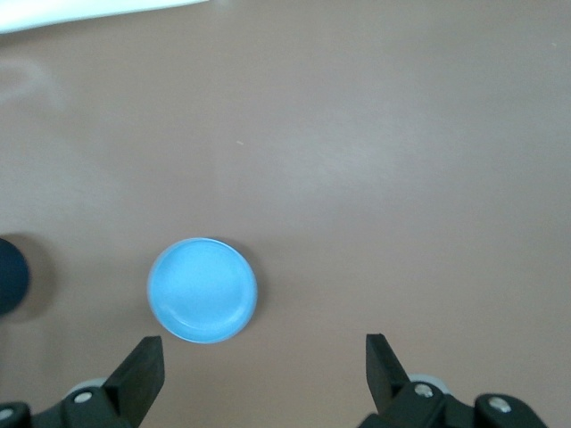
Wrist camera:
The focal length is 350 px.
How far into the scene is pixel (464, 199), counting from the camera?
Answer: 25.2 inches
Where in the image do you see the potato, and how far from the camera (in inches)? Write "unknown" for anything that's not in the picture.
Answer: unknown
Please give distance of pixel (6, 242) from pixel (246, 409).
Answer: 21.9 inches
